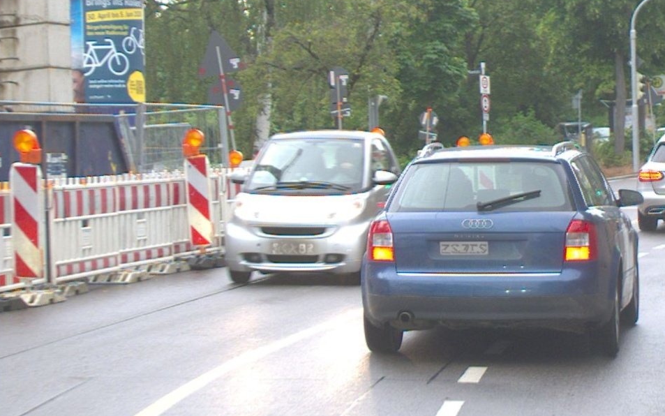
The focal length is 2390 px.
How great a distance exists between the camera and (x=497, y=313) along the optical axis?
14994 millimetres

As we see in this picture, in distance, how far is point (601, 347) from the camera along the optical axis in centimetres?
1563

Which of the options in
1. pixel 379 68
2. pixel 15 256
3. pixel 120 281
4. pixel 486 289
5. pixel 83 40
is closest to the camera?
pixel 486 289

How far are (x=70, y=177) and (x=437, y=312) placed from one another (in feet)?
33.3

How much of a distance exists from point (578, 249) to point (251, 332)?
3.82 meters

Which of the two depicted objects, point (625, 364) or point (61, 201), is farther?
point (61, 201)

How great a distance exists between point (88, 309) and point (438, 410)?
787 centimetres

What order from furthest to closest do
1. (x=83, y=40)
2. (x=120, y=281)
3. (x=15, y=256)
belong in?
(x=83, y=40) > (x=120, y=281) > (x=15, y=256)

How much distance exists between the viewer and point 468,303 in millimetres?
15049

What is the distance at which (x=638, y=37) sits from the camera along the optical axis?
7870cm

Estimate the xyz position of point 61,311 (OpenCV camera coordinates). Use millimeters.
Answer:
(-2366, 895, 20859)

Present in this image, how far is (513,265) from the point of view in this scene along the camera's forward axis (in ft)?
49.3

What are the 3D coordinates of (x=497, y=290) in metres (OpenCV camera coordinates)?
(1.03, 0.52, 15.00)

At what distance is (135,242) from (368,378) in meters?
10.3

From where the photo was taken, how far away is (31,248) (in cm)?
2143

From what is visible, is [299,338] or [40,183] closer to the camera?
[299,338]

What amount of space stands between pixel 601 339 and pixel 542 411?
2429 millimetres

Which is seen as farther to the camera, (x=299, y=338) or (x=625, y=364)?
(x=299, y=338)

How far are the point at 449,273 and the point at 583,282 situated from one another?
0.84 metres

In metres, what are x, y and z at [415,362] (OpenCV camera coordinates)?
(0.55, 1.01, 15.75)

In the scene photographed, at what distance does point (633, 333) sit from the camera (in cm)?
1812

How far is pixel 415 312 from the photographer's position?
1514 cm

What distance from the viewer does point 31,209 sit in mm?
21486
